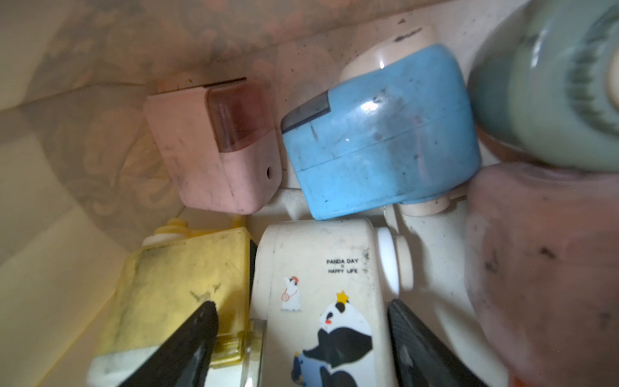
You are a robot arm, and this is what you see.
the white panda-printed plastic sharpener at <321, 268> alignment move from the gripper's centerline	0.8 cm right, 1.3 cm up.
fingertips to the white panda-printed plastic sharpener at <321, 268> along approach axis	1.2 cm.
